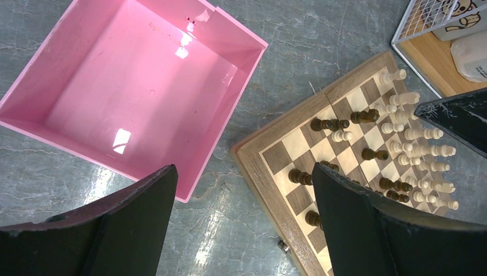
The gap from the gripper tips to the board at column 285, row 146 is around 160 millimetres.
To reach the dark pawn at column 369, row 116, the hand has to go right.
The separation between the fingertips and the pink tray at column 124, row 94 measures 179 millimetres.
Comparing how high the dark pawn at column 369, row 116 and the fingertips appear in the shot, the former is higher.
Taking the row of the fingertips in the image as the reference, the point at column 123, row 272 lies below it.
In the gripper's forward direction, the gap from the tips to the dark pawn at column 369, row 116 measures 138 millimetres.
